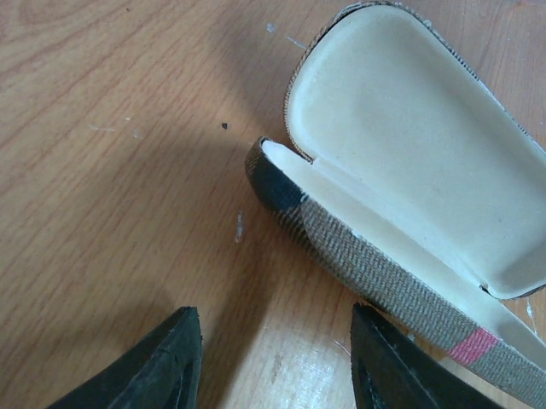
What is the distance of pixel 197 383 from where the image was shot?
0.094m

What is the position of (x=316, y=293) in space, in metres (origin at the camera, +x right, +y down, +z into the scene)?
(0.017, 0.032, 0.123)

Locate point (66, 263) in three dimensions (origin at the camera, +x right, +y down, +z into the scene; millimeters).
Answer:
(-54, 15, 87)

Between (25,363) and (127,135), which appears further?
(127,135)

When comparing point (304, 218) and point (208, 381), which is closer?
point (304, 218)

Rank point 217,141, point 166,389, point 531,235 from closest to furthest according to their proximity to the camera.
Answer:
point 166,389
point 217,141
point 531,235

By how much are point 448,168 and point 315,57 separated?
0.228 feet

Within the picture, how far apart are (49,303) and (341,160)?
0.104 meters

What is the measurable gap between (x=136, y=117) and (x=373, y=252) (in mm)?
82

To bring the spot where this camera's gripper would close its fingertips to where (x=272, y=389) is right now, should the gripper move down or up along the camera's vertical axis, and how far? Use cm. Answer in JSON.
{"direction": "down", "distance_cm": 2.4}

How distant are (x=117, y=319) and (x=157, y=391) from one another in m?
0.031

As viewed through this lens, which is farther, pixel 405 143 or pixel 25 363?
pixel 405 143

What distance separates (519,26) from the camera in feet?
0.969

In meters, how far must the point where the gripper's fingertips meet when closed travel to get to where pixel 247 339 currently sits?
0.016

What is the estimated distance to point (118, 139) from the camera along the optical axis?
101 millimetres

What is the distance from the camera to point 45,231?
86mm

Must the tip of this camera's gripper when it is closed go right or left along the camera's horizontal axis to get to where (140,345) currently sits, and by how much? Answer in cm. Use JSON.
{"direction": "left", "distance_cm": 2.9}

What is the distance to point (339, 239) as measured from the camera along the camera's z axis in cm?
7.5

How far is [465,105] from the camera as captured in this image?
4.62 inches

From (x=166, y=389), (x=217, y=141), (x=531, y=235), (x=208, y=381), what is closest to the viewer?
(x=166, y=389)

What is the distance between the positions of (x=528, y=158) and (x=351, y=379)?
0.108 metres

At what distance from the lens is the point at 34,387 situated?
7.8 cm

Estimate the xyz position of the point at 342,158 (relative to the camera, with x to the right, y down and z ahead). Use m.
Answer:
(0.028, -0.018, 0.130)

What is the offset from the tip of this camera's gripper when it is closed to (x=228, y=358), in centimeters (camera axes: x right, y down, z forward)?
(-1.4, 1.2, 0.7)

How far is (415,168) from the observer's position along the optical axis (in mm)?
132

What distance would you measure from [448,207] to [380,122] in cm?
5.0

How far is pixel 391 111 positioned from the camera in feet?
0.395
